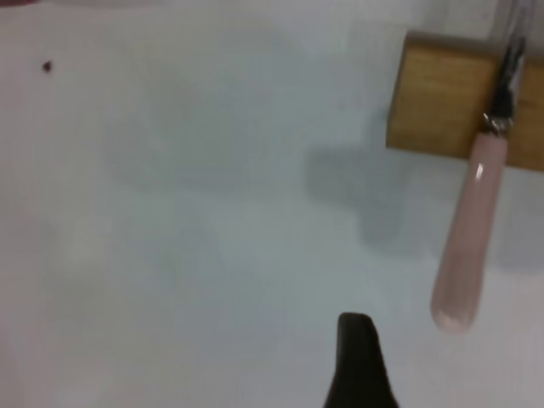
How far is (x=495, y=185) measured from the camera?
16.5cm

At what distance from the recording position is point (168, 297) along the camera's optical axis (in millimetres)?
249

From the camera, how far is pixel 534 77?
0.16 metres

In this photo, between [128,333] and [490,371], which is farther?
[128,333]

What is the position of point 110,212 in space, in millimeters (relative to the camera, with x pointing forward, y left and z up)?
(240, 72, -2)

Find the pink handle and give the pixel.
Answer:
(467, 246)

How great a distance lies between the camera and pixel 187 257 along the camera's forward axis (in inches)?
9.41

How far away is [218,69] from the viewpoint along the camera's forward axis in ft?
0.67

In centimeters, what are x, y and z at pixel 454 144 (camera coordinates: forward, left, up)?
(16.6, -6.0, 2.1)

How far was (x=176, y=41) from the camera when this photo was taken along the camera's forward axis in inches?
8.08

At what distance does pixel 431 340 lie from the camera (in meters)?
0.22

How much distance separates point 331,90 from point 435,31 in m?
0.04

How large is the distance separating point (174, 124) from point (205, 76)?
2.5 cm

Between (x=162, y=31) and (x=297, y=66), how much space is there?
0.181 ft

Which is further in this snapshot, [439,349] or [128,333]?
[128,333]

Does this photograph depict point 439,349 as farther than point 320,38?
Yes

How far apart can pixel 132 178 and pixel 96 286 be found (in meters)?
0.06

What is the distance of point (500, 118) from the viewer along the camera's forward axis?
15.9 cm
